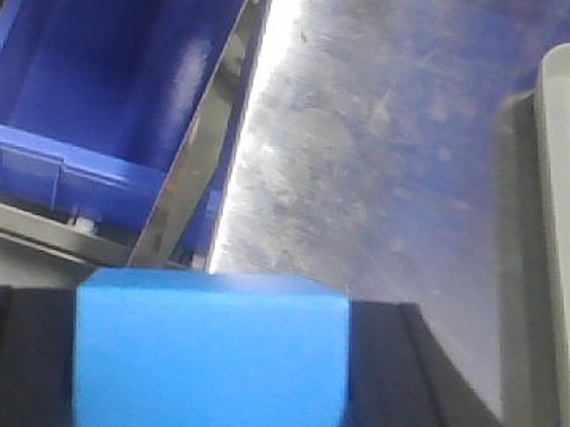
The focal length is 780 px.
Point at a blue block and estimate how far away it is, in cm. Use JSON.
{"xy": [210, 378], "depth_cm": 9.7}
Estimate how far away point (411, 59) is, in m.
0.377
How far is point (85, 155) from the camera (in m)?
0.760
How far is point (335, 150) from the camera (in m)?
0.333
